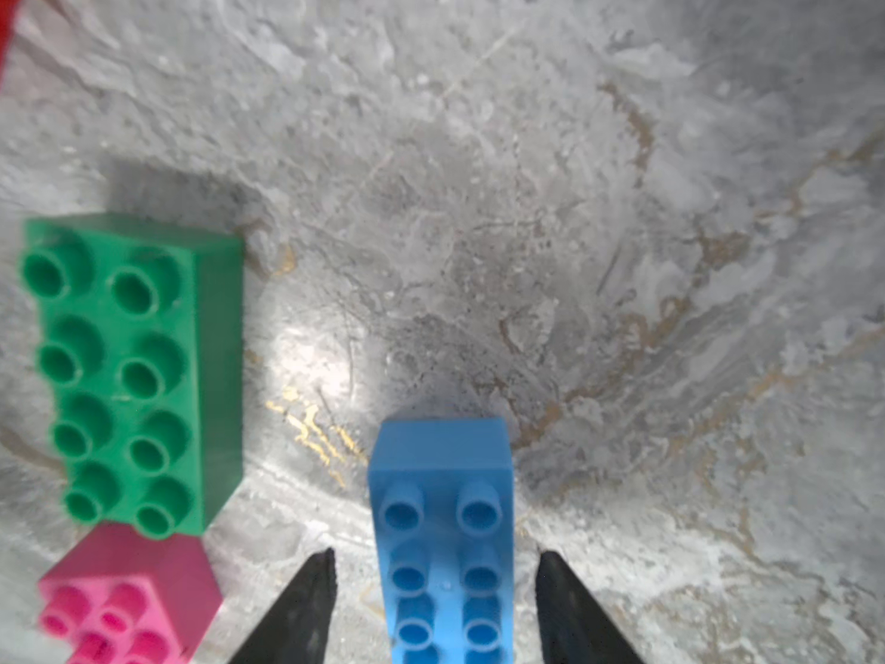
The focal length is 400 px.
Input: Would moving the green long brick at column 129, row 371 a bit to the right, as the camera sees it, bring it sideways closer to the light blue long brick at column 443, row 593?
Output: yes
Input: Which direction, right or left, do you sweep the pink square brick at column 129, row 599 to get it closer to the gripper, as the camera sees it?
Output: right
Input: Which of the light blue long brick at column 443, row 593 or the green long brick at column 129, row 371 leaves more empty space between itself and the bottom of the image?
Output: the green long brick
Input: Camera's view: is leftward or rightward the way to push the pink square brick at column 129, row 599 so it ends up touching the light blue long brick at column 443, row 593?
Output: rightward
